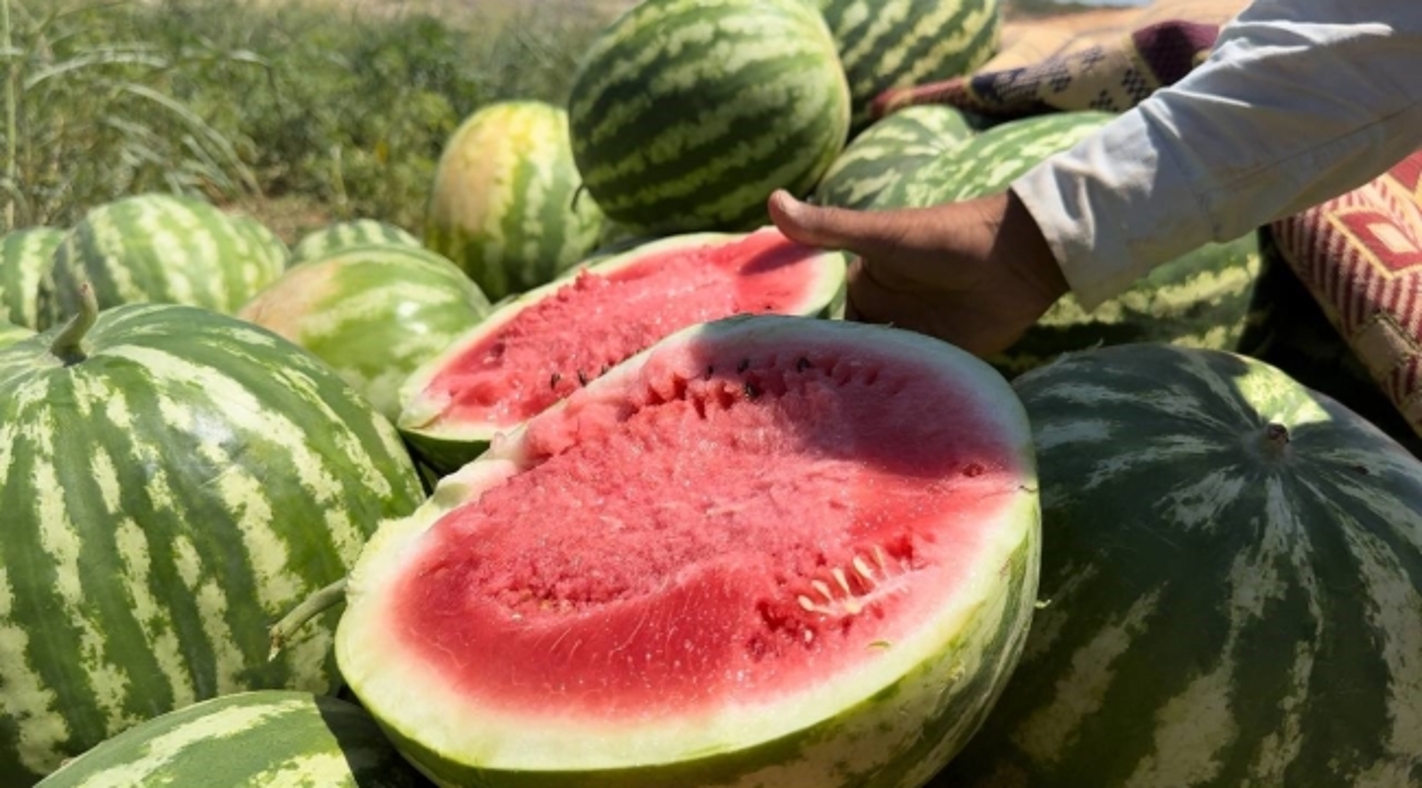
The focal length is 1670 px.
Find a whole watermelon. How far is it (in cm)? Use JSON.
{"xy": [373, 314], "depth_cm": 162.2}
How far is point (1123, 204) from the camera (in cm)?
129.3
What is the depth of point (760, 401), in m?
1.12
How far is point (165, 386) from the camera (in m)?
1.19
